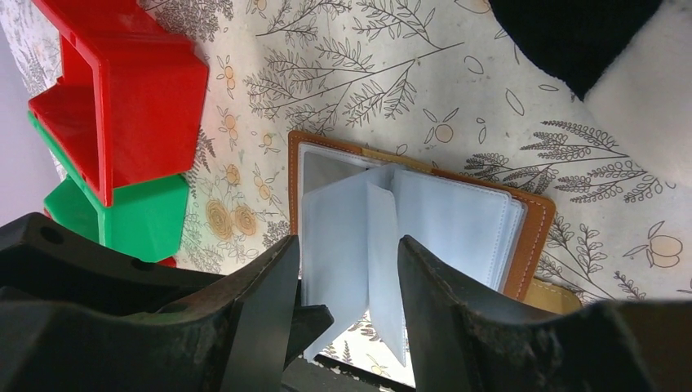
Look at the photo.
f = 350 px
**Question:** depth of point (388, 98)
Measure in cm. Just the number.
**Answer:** 18.7

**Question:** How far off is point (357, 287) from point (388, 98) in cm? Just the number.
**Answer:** 10.3

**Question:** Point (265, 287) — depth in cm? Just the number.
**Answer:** 9.3

